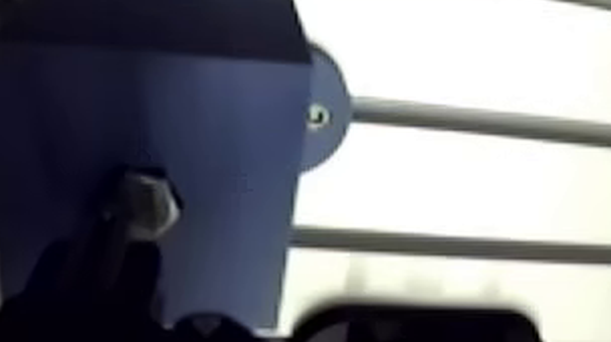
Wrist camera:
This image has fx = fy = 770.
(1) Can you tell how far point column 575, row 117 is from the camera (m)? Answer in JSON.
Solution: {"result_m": 0.258}
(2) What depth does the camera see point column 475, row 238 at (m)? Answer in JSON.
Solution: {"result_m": 0.286}
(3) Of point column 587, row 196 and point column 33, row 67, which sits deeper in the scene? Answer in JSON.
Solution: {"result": "point column 587, row 196"}
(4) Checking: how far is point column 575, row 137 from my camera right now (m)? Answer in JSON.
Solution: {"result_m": 0.267}
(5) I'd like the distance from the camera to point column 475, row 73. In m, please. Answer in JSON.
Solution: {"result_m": 0.247}
